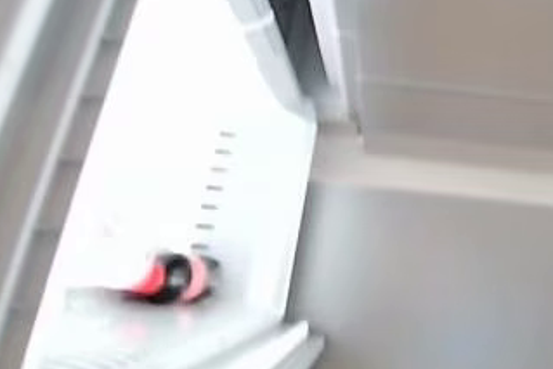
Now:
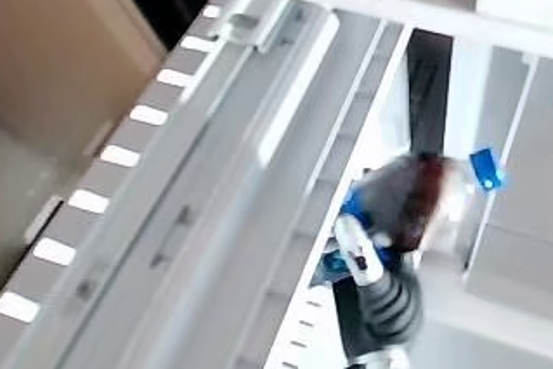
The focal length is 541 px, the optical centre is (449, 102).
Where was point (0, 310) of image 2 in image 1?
out of view
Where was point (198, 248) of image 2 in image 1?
out of view
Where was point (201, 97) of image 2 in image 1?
out of view
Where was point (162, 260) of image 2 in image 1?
out of view
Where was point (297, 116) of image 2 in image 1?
out of view
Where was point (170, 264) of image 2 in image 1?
out of view
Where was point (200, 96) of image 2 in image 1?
out of view
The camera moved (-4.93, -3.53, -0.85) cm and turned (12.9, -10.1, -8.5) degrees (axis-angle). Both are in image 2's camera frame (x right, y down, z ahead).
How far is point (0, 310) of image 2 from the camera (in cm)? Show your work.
Same point in image 1: out of view, so can't triangulate
Depth by eye ≈ 28.6 cm
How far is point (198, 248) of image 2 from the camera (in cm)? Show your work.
Same point in image 1: out of view, so can't triangulate
Depth by eye ≈ 30.1 cm
